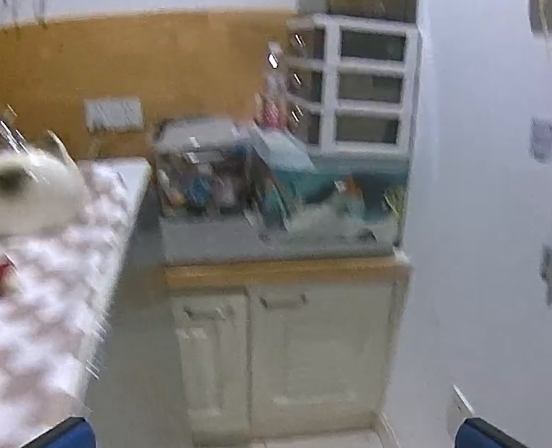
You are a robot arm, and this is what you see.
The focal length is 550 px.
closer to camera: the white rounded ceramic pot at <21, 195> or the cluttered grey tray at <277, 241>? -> white rounded ceramic pot
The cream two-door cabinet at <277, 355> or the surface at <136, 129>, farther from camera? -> surface at <136, 129>
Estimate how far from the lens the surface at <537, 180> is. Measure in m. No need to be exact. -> 0.7
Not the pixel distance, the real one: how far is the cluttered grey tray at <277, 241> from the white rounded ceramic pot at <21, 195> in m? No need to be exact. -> 0.7
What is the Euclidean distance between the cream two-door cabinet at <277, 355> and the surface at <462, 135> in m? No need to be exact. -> 0.7
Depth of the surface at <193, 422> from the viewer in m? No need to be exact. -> 1.3
